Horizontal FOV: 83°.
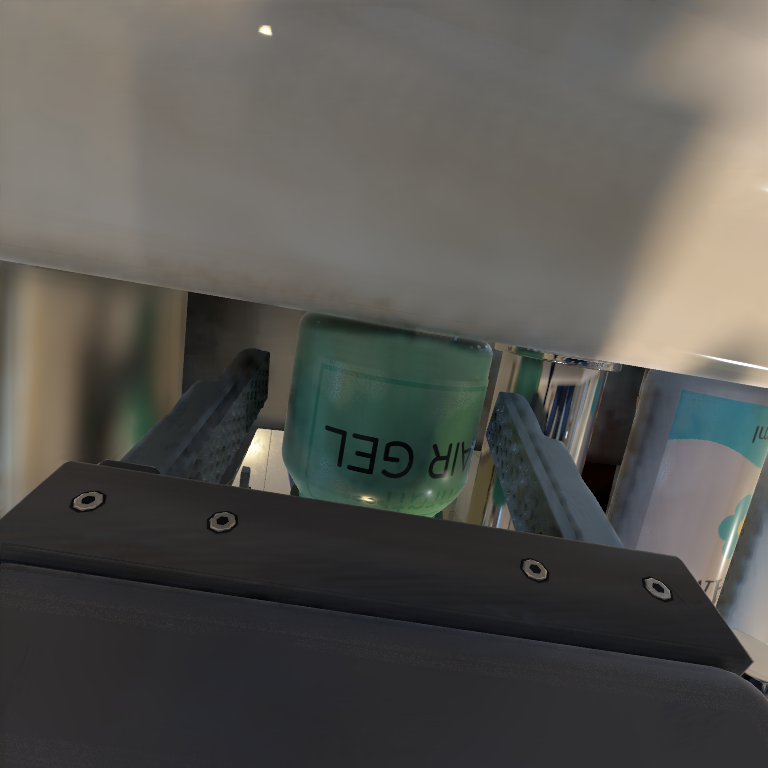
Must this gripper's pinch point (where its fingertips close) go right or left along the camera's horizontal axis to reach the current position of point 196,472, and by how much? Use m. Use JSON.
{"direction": "left", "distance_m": 0.044}

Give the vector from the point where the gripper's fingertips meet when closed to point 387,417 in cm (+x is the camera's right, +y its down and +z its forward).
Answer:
(0.2, 0.6, -4.1)

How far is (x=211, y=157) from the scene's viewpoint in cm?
9.3

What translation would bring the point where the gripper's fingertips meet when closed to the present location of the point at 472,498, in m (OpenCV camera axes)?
(0.043, 0.051, 0.043)

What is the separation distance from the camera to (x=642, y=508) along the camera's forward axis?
20.6cm

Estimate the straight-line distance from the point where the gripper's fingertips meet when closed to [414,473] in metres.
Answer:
0.043

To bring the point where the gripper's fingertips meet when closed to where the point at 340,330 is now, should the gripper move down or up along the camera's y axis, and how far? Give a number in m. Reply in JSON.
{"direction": "up", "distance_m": 0.019}

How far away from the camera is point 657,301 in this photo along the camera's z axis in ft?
0.410

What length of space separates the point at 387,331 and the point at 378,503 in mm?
51

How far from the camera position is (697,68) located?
0.282ft

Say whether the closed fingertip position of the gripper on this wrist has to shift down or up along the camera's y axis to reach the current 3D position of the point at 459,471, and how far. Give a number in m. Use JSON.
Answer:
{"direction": "down", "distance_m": 0.024}

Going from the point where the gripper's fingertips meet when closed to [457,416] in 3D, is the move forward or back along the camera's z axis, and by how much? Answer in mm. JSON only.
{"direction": "back", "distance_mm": 33}

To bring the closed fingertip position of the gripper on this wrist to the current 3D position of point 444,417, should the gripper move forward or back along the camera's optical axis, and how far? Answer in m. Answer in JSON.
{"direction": "back", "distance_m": 0.036}

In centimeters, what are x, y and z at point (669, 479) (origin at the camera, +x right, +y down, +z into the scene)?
(13.0, 4.3, 19.7)

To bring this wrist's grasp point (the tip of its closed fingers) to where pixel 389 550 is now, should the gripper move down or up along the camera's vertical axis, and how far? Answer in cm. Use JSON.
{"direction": "down", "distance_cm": 2.2}

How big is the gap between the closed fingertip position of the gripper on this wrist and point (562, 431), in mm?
77

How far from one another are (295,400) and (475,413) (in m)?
0.058

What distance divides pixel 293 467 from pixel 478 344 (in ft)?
0.230

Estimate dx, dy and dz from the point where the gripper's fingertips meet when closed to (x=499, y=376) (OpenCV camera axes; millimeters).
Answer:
(53, -7, 33)

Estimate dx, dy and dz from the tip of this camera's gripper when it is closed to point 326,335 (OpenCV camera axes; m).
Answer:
(-0.016, -0.018, -0.037)
